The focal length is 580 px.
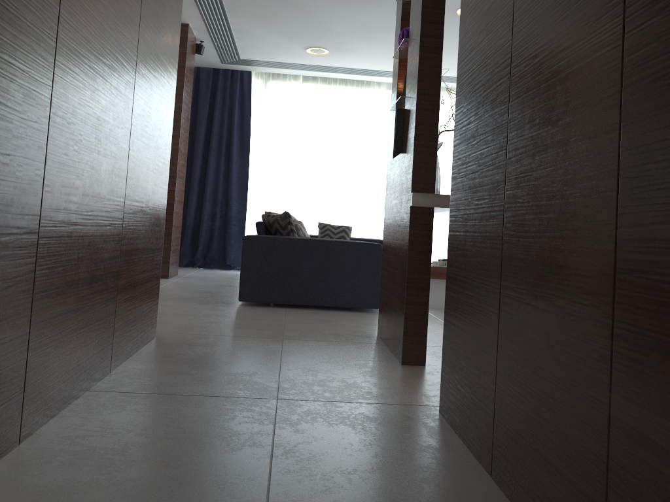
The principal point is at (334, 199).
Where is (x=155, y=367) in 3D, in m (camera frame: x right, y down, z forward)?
(-0.69, 0.65, 2.22)

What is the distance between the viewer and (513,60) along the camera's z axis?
4.68ft

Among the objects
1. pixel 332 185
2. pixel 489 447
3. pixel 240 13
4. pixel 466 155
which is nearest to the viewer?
pixel 489 447

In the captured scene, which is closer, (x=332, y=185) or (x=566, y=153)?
(x=566, y=153)

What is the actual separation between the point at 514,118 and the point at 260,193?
20.3 feet

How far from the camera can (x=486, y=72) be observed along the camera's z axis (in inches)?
64.2

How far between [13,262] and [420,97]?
181cm

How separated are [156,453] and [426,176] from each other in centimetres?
162

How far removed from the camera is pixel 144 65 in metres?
2.28

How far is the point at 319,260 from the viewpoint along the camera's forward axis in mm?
4124

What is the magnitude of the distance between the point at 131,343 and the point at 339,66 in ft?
17.0

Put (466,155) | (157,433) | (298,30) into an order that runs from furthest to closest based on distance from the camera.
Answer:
(298,30)
(466,155)
(157,433)

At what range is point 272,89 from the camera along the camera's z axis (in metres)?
7.57

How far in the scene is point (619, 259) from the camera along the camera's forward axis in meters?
0.91

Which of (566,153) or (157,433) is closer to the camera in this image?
(566,153)

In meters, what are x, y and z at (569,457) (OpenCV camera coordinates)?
(0.41, 0.46, 1.02)

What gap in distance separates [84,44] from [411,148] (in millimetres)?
1467

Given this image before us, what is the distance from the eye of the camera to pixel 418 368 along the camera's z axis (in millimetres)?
2494

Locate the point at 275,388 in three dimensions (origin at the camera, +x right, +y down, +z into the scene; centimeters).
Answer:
(-21, 67, 204)

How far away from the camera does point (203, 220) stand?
7.26 metres

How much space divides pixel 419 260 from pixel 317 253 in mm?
1642

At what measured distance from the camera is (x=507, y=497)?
1280 millimetres

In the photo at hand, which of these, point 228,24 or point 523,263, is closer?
point 523,263
